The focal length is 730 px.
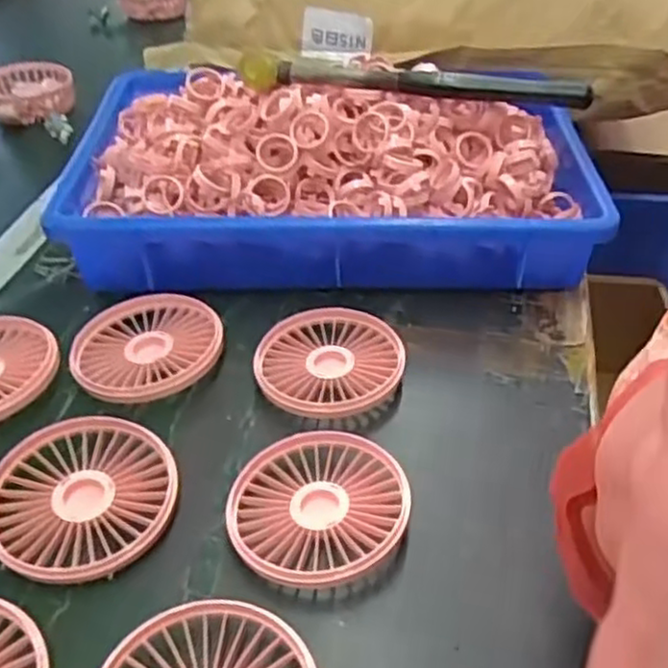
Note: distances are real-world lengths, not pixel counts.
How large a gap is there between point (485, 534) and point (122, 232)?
0.283 metres

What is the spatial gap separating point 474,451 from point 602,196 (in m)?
0.197

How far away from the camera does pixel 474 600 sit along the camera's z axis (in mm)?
327

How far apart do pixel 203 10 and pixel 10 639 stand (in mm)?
508

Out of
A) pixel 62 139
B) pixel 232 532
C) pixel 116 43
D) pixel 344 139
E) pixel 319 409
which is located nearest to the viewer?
pixel 232 532

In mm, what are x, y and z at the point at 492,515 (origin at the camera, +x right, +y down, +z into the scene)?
(80, 92, 359)

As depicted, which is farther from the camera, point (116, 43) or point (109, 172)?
point (116, 43)

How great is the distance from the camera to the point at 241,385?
43.7 centimetres

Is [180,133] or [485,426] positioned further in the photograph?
[180,133]

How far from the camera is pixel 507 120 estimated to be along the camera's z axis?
50.6cm

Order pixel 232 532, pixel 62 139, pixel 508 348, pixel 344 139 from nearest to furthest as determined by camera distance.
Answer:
pixel 232 532 → pixel 508 348 → pixel 344 139 → pixel 62 139

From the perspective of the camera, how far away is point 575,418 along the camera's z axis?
0.411 m

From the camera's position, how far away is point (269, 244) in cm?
46.8

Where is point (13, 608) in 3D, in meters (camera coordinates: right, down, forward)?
(-0.136, 0.118, 0.318)

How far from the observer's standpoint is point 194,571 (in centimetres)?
34.2

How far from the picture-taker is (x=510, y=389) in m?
0.431

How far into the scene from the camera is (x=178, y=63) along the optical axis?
65.1 cm

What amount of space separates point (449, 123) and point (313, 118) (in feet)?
0.308

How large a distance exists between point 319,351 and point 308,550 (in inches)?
5.26

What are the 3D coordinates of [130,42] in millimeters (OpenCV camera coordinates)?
(-269, -387, 1017)

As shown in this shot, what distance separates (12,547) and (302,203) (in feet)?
0.894

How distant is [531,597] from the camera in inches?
12.83
